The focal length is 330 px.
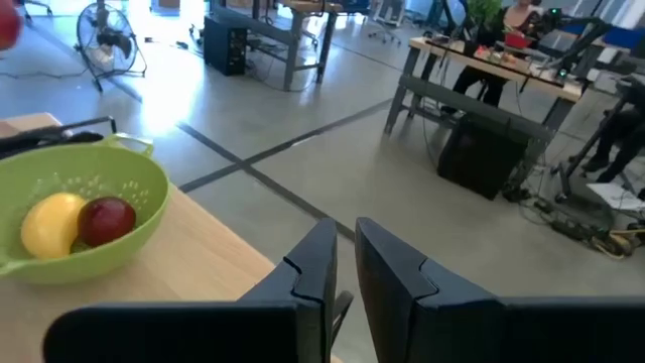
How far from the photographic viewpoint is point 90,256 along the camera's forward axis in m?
0.231

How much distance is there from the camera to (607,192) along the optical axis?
2.529 m

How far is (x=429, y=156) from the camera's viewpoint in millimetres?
2842

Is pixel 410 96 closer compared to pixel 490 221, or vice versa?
pixel 490 221

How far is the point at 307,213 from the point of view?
6.519 feet

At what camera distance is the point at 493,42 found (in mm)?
2448

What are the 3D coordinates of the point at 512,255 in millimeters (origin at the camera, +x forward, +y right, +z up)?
(2008, 1183, -464)

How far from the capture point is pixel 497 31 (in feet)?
7.865

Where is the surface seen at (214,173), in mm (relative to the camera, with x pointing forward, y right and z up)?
(2121, -688, 42)

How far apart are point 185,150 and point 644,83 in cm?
312.9

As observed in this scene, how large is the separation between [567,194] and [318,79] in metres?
2.624

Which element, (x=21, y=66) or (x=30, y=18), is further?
(x=30, y=18)

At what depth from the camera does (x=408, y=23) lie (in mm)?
5934

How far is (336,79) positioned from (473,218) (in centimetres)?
248.9

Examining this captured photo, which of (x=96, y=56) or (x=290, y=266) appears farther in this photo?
(x=96, y=56)

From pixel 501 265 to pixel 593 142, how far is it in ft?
4.860

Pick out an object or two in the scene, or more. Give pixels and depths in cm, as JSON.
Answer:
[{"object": "yellow fruit", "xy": [53, 224], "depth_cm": 27.6}]

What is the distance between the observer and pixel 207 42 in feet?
11.264
